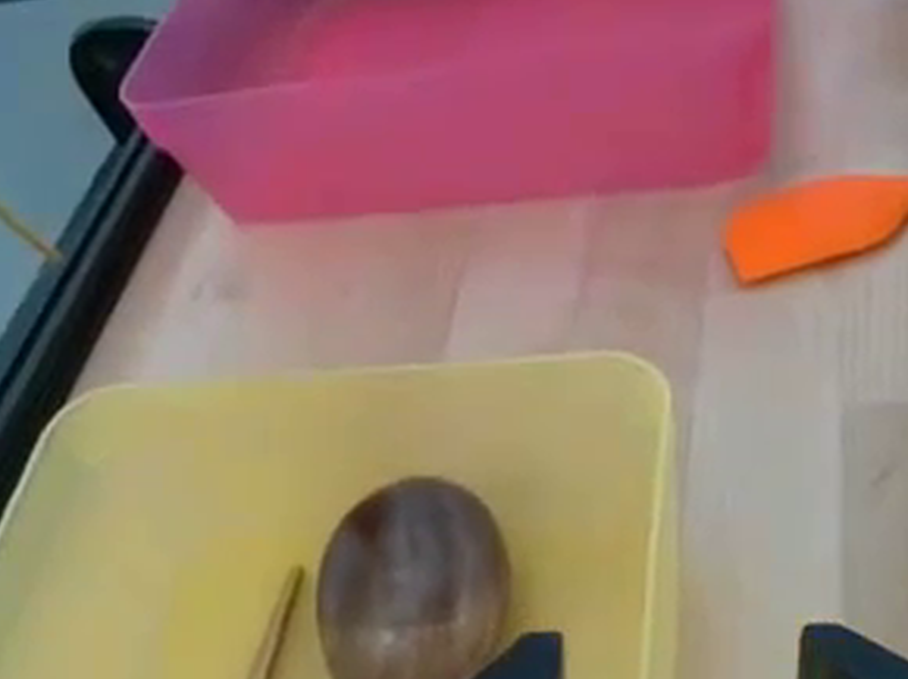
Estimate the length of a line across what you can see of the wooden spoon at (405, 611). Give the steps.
Real span ≈ 5.3 cm
Opposite edges: (323, 646), (507, 568)
Span in pixels = √((507 − 323)² + (646 − 568)²) = 200 px
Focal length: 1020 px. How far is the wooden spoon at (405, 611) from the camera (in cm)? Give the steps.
Distance from the camera = focal length × real span ÷ span in pixels = 1020 × 5.3 ÷ 200 = 27.0 cm
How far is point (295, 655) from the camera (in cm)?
31.3
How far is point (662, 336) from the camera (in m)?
0.352
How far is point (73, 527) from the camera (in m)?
0.314
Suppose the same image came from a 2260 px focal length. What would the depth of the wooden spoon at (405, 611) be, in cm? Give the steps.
Distance from the camera = focal length × real span ÷ span in pixels = 2260 × 5.3 ÷ 200 = 59.9 cm
